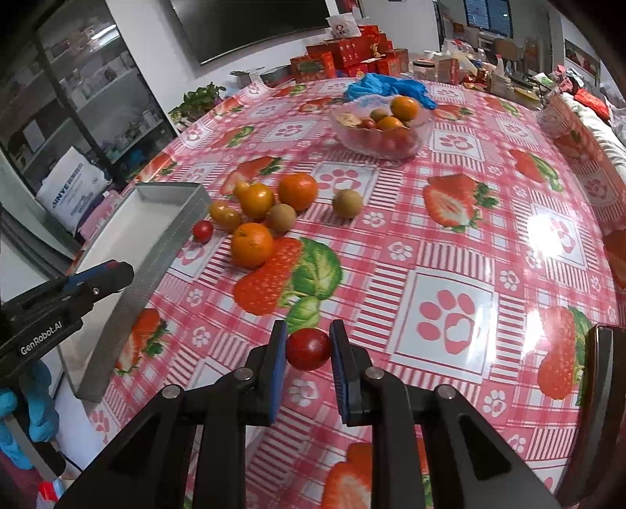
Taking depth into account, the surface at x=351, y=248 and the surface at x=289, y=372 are 0.106 m apart.
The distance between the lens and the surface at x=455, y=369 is 0.121 m.
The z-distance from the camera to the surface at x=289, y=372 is 0.150 m.
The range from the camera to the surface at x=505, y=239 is 0.156 m.
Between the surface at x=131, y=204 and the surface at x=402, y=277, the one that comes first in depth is the surface at x=402, y=277.
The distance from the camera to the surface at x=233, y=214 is 0.229 m.
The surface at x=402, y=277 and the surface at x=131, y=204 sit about 0.436 m from each other.
